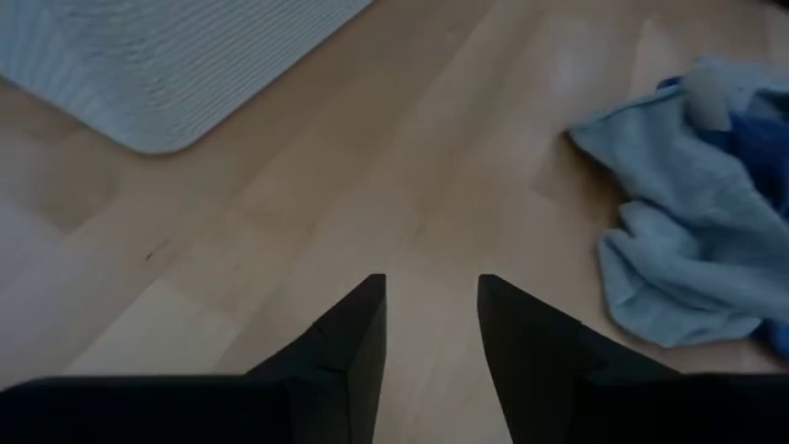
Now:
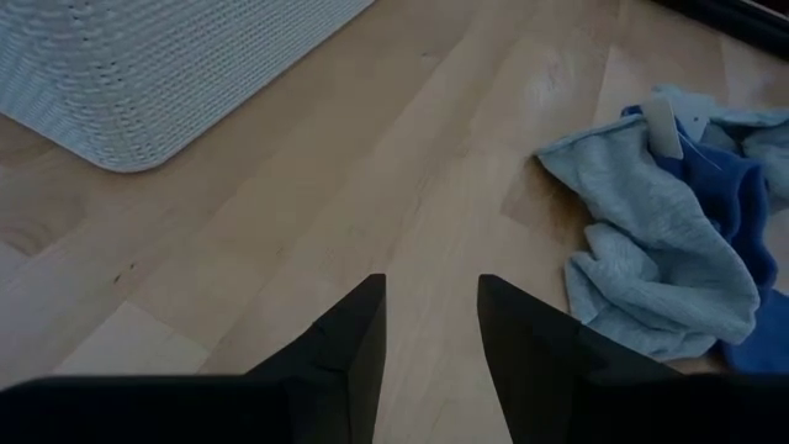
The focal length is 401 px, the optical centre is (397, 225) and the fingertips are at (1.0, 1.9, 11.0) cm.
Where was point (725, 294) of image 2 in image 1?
[776, 272]
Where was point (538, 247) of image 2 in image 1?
[569, 225]
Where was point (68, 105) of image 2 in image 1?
[98, 84]
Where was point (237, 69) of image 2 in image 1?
[264, 48]
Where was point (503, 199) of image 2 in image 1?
[533, 176]
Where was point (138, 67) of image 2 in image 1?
[167, 44]
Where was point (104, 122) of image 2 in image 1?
[133, 102]
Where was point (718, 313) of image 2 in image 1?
[767, 292]
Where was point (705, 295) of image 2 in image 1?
[753, 273]
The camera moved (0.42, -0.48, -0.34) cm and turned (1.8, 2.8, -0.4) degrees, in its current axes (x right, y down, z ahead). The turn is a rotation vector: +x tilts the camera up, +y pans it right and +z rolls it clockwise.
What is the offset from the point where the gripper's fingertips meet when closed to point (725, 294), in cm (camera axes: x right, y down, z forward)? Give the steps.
Same point in image 1: (776, 272)
Lens distortion: small
With the camera's turn undone = (776, 272) rotated by (-1.8, -2.8, 0.4) degrees = (742, 285)
Parallax in x = 742 − 725 = 17 px
Pixels from centre = 742 − 397 = 345 px
Depth = (focal length × move right − pixels from centre × move ahead) / parallax = (401 × 0.42 − 345 × (-0.34)) / 17 = (168.42 − (-117.3)) / 17 = 285.72 / 17 = 16.8 cm
Right of the camera ≈ 13.9 cm
Down from the camera ≈ 2.9 cm
From the fingertips = (right, down, depth) − fingertips = (13.9, 2.9, 16.8) − (1.0, 1.9, 11.0) = (12.9, 1.0, 5.8) cm
Between the fingers? no
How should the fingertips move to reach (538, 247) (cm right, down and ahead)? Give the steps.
Same point in image 1: (569, 225)
Lens distortion: small
With the camera's turn undone = (569, 225) rotated by (-1.8, -2.8, 0.4) degrees = (546, 239)
Parallax in x = 546 − 538 = 8 px, too small to triangulate
Depth ≈ 23.1 cm
Right of the camera = (x − centre x) × depth / focal length = (538 − 397) × 23.1 / 401 = 8.1 cm
Down from the camera = (y − centre y) × depth / focal length = (247 − 225) × 23.1 / 401 = 1.3 cm
From the fingertips = (right, down, depth) − fingertips = (8.1, 1.3, 23.1) − (1.0, 1.9, 11.0) = (7.1, -0.6, 12.1) cm
Between the fingers? no
